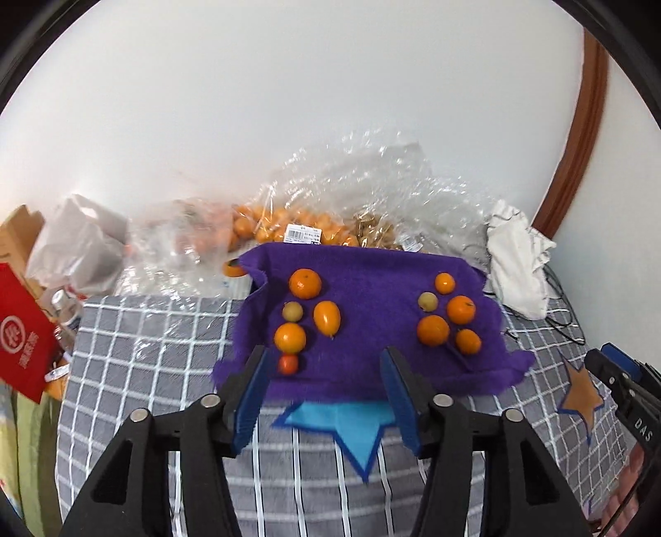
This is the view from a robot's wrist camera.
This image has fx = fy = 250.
**Need depth of the purple towel located at x=372, y=322 from the camera. Measure in centimeters. Format: JSON**
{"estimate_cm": 31.9}

**Kindly provide the distance between the oval orange fruit located at x=326, y=317 and the purple towel located at x=372, y=322. Measure in centimeters. Format: JSON**
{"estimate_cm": 6.6}

**depth from camera for the spot at pixel x=151, y=315
Measure in centimeters. Format: JSON**
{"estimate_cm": 28.2}

**Depth-wise, the spot at pixel x=522, y=145 or the oval orange fruit located at x=326, y=317: which comes first? Format: JSON**
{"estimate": "oval orange fruit located at x=326, y=317"}

**Next, the distance between the spot at pixel x=407, y=135 and the yellowish fruit located at x=292, y=311. Measure in centimeters. Format: JSON**
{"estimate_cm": 36.0}

